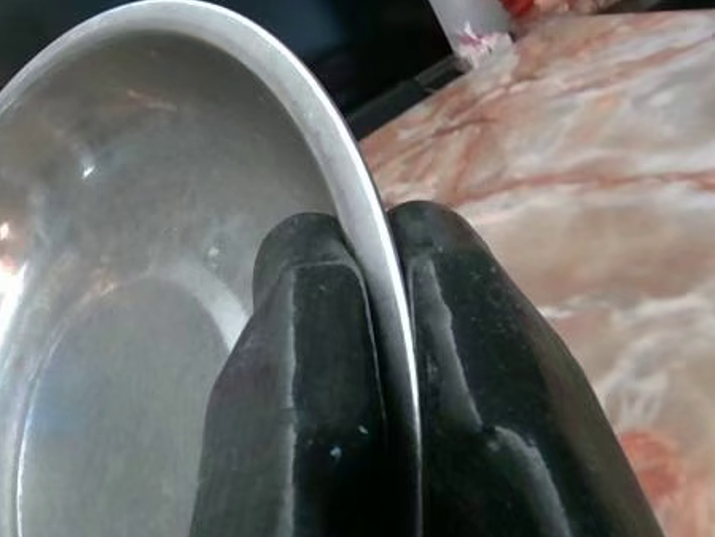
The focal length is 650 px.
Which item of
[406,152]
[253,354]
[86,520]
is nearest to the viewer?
[253,354]

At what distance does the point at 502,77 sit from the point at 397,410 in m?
0.717

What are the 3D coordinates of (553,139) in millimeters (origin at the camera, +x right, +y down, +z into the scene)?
(156, -103, 517)

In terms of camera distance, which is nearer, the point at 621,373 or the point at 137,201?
the point at 137,201

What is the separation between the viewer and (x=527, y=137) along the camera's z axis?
547mm

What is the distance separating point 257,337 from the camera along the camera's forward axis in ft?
0.217

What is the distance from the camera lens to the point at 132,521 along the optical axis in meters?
0.138

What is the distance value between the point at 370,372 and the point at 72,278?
142 mm

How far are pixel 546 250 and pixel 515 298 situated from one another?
0.336 m

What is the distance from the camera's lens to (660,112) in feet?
1.518

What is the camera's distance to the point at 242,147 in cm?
13.2

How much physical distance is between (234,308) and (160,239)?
0.117 ft

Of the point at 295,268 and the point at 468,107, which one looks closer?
the point at 295,268

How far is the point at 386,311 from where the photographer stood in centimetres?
7.2

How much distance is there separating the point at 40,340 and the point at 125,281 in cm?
4.0

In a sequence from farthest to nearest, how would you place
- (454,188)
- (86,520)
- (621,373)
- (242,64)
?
1. (454,188)
2. (621,373)
3. (86,520)
4. (242,64)

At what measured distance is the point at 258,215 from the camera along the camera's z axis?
0.131m

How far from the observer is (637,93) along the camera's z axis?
0.507 m

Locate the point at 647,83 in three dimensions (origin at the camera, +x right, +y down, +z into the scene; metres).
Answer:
(0.228, -0.146, 0.512)

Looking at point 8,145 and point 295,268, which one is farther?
point 8,145

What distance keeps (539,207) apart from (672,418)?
0.689 ft

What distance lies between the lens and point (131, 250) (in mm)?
163

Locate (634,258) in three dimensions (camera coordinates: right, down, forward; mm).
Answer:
(145, -5, 343)
